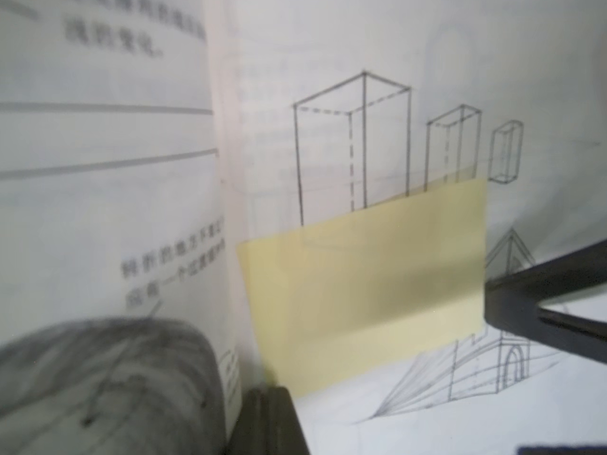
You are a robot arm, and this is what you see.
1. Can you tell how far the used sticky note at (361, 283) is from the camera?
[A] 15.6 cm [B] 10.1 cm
B
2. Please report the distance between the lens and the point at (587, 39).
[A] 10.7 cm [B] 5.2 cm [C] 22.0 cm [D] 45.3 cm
A
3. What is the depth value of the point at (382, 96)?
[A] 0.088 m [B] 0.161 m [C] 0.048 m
A
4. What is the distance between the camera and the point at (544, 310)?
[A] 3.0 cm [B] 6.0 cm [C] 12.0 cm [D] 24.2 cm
C
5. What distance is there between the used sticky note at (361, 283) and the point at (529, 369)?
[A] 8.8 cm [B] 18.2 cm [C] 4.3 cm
A
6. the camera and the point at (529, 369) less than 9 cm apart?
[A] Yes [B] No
B
